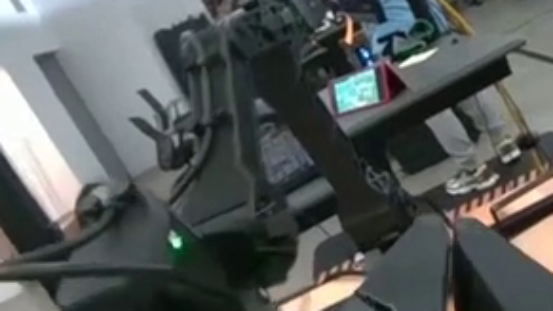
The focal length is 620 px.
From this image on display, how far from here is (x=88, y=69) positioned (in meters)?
5.469

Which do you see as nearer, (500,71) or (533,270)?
(533,270)

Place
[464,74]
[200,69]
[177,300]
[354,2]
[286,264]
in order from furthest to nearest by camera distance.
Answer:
[354,2], [464,74], [200,69], [286,264], [177,300]

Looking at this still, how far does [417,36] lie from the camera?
4.986 ft

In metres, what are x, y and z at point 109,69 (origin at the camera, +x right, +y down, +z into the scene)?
(-1.364, -0.733, 5.482)

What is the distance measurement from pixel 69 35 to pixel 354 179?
5.133 meters

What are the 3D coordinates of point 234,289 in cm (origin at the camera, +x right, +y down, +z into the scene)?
(-2.4, 8.4, 40.1)

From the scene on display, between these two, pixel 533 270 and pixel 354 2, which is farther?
pixel 354 2

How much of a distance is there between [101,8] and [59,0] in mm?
320

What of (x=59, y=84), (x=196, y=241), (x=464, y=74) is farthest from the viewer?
(x=59, y=84)

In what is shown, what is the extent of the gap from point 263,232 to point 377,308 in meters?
0.353

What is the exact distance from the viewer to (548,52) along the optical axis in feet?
14.229

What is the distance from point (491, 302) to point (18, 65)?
5723 millimetres

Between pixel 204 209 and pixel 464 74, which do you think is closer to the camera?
pixel 204 209

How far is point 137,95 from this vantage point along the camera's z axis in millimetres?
5537

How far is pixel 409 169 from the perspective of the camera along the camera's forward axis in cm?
348.5

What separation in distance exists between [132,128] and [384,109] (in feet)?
15.313

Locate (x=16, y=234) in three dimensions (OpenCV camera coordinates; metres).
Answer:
(-0.284, 0.087, 0.752)

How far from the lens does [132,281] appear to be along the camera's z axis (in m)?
0.349

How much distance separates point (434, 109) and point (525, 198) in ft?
1.136

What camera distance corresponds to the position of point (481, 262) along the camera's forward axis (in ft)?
0.267

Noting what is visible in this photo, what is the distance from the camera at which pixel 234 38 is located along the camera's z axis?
1.797 feet

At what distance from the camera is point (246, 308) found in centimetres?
39.4
